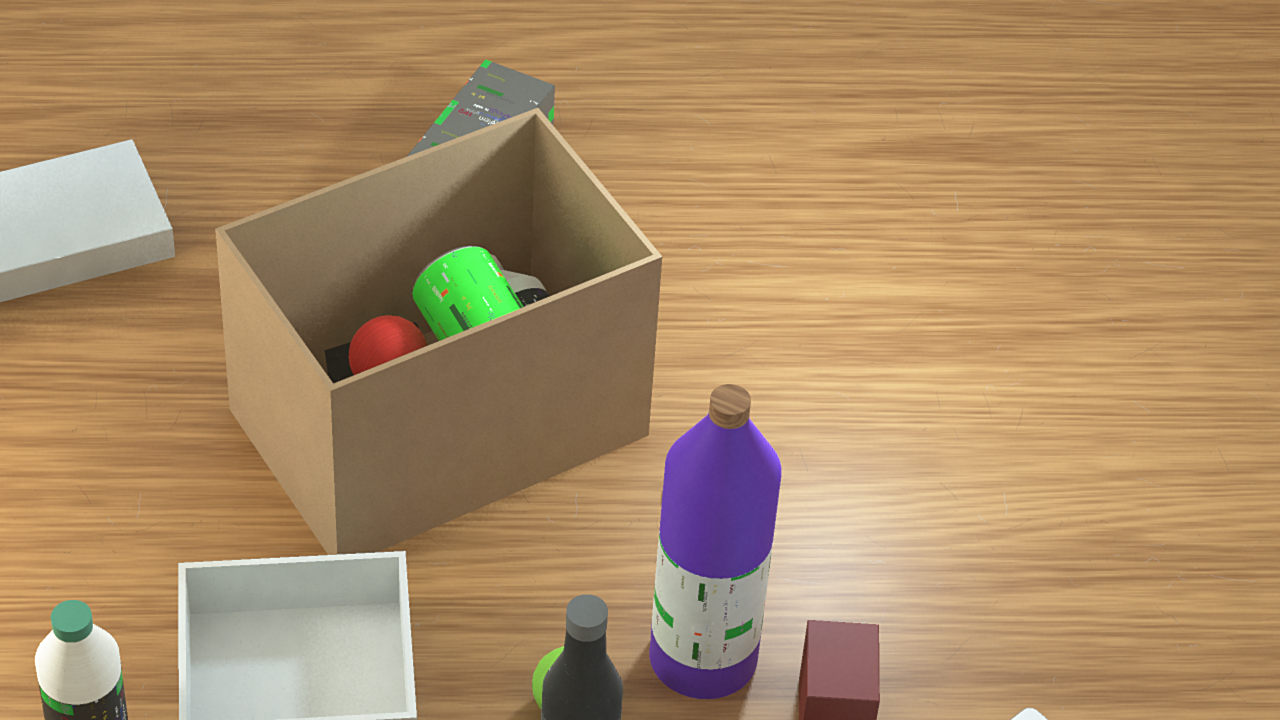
### Hey, which is nearer the camera, the spot at pixel (376, 157) or the bottle @ (79, 668)?
A: the spot at pixel (376, 157) B: the bottle @ (79, 668)
B

### camera to the spot at pixel (616, 422) distance pls
A: 417 cm B: 255 cm
B

### depth from camera for the box @ (839, 671)
A: 234 cm B: 157 cm
A

### what depth is the spot at pixel (765, 460) at
A: 74 cm B: 108 cm C: 224 cm D: 155 cm
C

### Looking at this photo, what's the depth of the spot at pixel (546, 447)?
A: 1293 cm B: 435 cm C: 750 cm D: 252 cm
D

